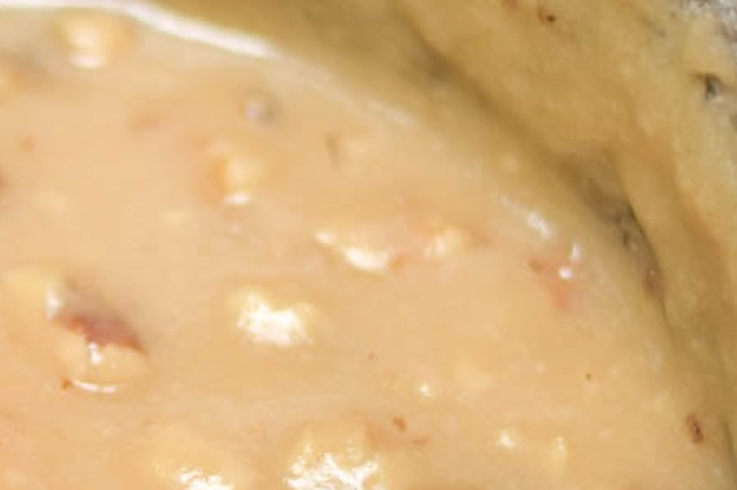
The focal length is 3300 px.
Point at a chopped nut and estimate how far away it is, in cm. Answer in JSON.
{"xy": [391, 242], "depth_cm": 32.4}
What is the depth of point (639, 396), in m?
0.313
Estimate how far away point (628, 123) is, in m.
0.314
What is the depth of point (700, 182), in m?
0.302
